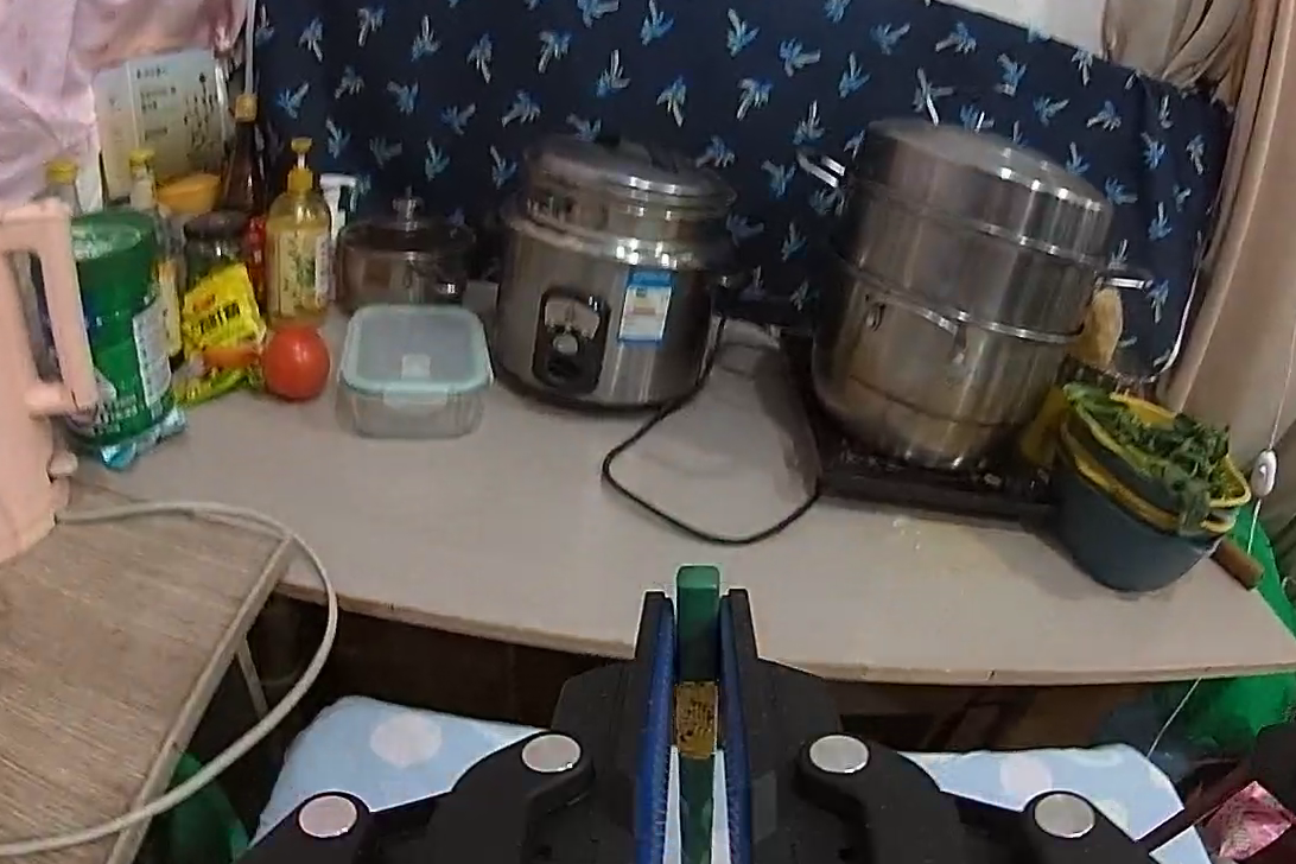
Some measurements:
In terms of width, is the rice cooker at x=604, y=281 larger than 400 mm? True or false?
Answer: False.
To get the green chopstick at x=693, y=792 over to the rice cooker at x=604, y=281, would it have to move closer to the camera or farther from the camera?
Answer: Farther.
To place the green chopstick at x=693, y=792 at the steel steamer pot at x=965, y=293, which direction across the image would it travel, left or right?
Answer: Right.
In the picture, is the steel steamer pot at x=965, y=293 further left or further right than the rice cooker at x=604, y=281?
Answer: Right.
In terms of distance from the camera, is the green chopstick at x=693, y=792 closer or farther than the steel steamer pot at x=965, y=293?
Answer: Closer.
